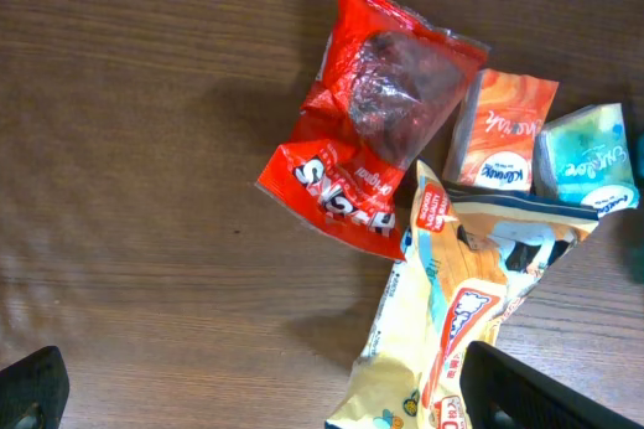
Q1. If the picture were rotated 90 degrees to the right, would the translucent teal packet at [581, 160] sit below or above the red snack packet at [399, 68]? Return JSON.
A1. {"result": "below"}

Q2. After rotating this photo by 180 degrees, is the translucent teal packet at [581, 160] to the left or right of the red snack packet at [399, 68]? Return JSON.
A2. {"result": "left"}

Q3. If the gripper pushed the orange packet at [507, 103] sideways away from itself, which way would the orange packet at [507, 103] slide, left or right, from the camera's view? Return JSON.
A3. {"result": "right"}

